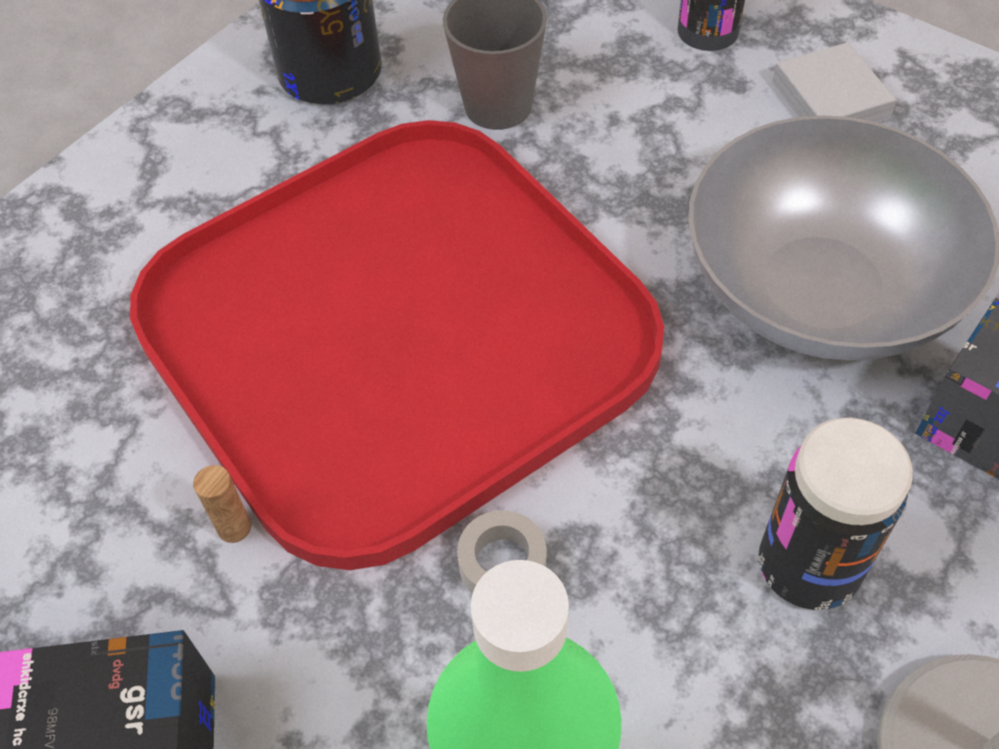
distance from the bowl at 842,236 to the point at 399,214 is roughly 12.5 inches
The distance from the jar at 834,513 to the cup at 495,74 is 16.7 inches.
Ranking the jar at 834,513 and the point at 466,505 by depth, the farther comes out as the point at 466,505.
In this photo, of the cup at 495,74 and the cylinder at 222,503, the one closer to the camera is the cylinder.
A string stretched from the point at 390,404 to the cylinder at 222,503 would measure 5.4 inches.
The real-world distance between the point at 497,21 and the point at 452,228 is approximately 6.8 inches.
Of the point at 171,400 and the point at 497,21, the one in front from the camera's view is the point at 171,400.
